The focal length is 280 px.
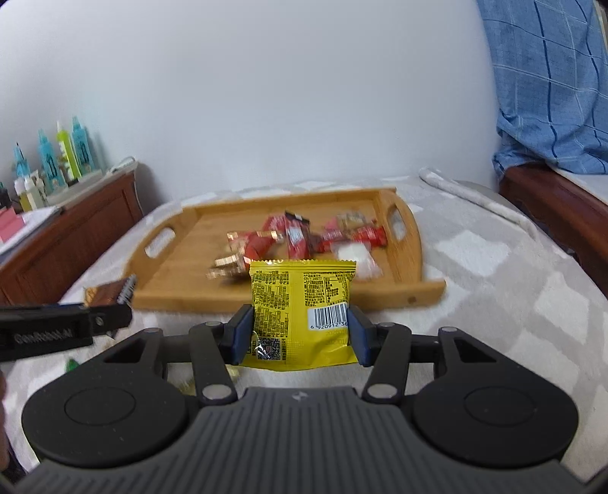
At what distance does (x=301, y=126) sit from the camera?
2.031ft

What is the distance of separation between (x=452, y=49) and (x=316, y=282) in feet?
2.145

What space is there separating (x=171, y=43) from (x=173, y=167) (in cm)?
34.3

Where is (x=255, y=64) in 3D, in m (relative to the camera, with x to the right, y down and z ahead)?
(-0.103, -0.406, 0.551)

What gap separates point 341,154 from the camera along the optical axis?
642 mm

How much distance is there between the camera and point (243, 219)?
44.7cm

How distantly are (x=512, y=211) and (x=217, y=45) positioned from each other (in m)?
0.698

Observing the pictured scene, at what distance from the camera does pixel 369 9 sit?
45.2 cm

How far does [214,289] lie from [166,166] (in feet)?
1.816

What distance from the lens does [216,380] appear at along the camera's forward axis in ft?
0.202

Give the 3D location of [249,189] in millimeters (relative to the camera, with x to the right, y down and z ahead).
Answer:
(-123, -124, 655)

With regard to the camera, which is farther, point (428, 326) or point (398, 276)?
point (398, 276)

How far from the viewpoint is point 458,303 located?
0.778 feet

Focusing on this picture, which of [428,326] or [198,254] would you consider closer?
[428,326]

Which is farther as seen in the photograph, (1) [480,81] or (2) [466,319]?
(1) [480,81]

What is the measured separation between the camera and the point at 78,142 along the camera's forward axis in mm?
592

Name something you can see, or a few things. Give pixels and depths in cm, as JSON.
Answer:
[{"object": "yellow packet", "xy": [304, 304], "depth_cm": 13.8}, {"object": "red wrappers", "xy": [293, 236], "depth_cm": 33.9}]

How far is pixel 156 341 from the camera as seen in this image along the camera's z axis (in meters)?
0.078
